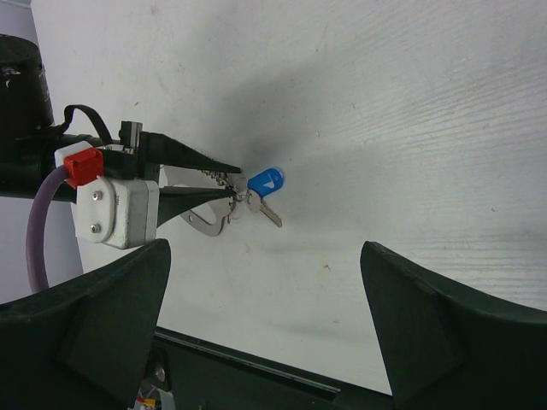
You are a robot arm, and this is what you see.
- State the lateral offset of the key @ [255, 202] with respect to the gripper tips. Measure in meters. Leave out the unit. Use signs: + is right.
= -0.014
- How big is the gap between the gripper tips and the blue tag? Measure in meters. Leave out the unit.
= 0.180
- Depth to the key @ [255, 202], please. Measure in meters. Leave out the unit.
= 0.348
